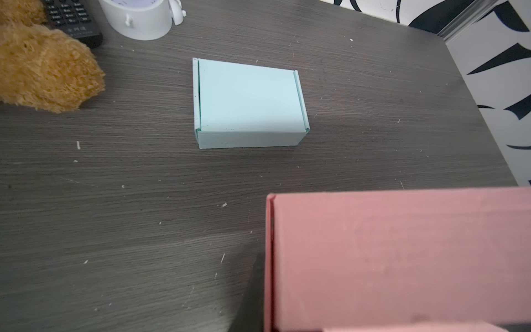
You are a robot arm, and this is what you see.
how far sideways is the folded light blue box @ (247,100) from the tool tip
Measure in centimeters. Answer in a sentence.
That's 3.1 centimeters to the left.
